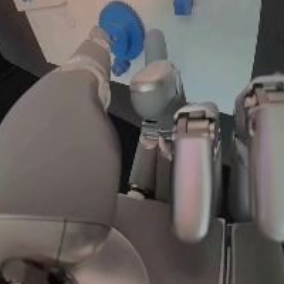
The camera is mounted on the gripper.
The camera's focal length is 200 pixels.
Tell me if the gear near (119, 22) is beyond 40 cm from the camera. no
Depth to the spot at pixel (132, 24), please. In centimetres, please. 18.0 cm
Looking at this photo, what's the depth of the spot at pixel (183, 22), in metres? 0.163 m
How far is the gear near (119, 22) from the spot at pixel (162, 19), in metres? 0.045 m
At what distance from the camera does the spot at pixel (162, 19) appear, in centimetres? 17.2 cm
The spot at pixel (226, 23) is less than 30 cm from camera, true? yes
